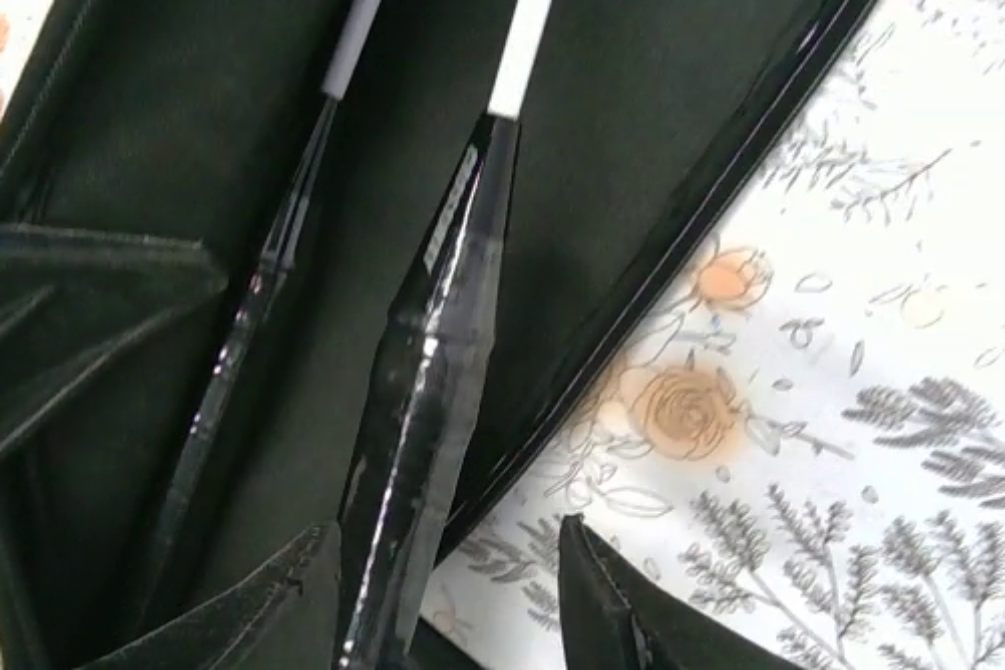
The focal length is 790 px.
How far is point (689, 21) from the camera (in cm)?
20.8
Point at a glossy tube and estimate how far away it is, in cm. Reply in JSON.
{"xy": [440, 333], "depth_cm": 17.1}
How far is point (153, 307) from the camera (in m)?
0.18
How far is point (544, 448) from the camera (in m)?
0.25
